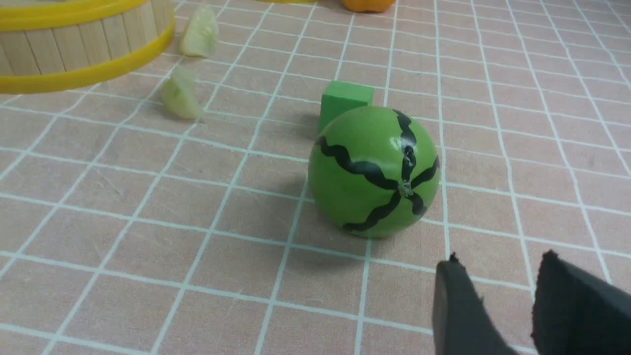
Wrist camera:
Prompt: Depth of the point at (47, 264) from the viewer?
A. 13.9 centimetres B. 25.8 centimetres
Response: B

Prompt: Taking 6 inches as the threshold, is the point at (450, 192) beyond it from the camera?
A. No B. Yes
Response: B

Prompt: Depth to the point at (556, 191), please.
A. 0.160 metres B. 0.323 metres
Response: B

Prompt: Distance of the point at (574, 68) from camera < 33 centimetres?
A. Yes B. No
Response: B

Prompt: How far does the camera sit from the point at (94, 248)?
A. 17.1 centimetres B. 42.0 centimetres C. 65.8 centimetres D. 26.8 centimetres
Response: D

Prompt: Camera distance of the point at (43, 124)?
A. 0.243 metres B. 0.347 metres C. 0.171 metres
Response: B

